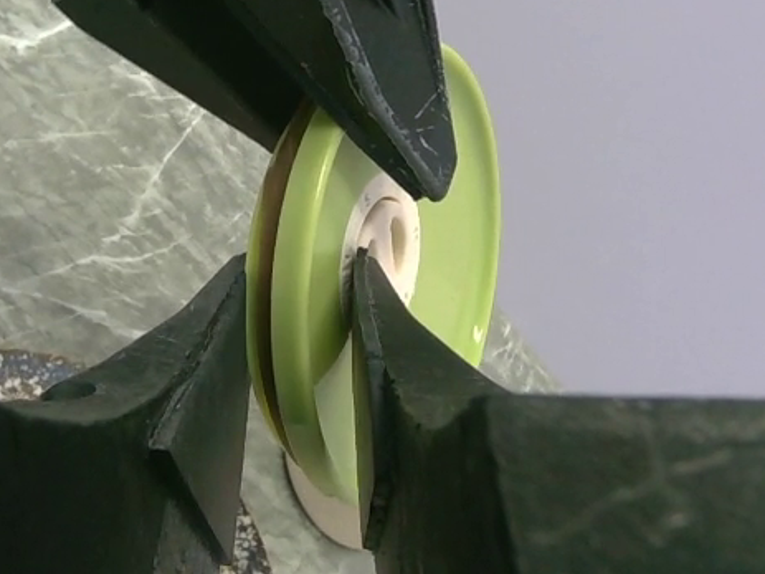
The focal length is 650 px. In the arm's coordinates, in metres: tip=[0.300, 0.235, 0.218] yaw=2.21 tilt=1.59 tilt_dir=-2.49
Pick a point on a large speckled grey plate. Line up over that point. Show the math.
Large speckled grey plate: at (2, 374)
Where the gripper would land: (301, 270)
Offset right in the picture ~ -0.006 m
Offset up in the picture ~ 0.038 m (measured parallel to the ground, though from here the point appears below the landing spot)
Picture right, in the arm's axes = (cos(yaw), sin(yaw)) = (cos(2.21), sin(2.21)) = (-0.597, 0.803)
Picture up, in the arm's axes = (-sin(yaw), cos(yaw)) = (-0.803, -0.597)
Move = offset right * picture right + offset up * picture up = -0.006 * (-0.597, 0.803) + 0.038 * (-0.803, -0.597) = (-0.027, -0.028) m
Target = tip + move = (0.300, 0.235) + (-0.027, -0.028) = (0.273, 0.207) m
Distance to move = sqrt((-0.027)**2 + (-0.028)**2) = 0.039 m
Already lined up (within 0.02 m)? 0.039 >= 0.02, so no
